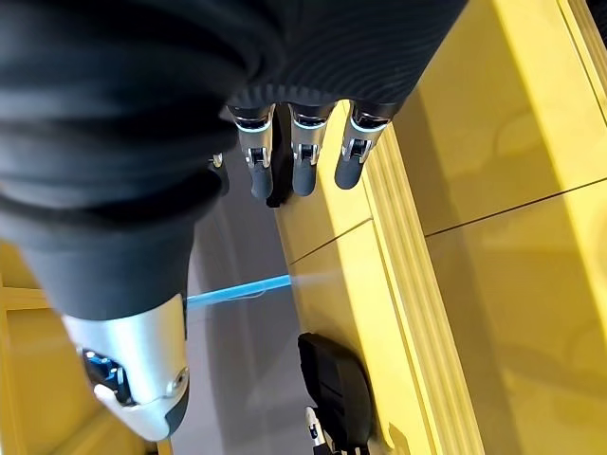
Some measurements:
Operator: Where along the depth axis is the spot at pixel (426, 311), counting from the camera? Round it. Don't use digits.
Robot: Twenty-three centimetres
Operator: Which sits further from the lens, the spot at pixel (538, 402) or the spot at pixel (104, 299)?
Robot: The spot at pixel (538, 402)
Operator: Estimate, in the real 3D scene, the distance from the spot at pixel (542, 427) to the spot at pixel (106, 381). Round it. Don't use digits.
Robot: Seventy-seven centimetres
